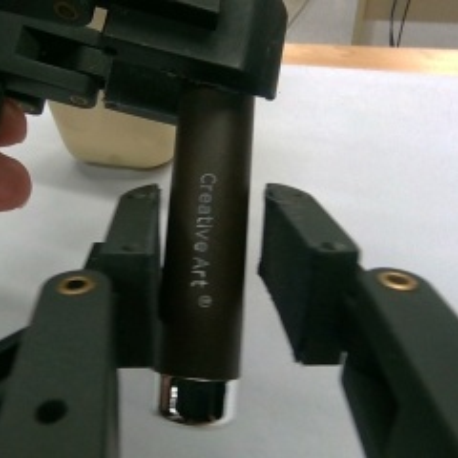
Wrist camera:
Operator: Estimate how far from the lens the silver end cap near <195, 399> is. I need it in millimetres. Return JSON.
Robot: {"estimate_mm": 91}
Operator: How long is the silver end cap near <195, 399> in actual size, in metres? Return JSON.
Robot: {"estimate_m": 0.017}
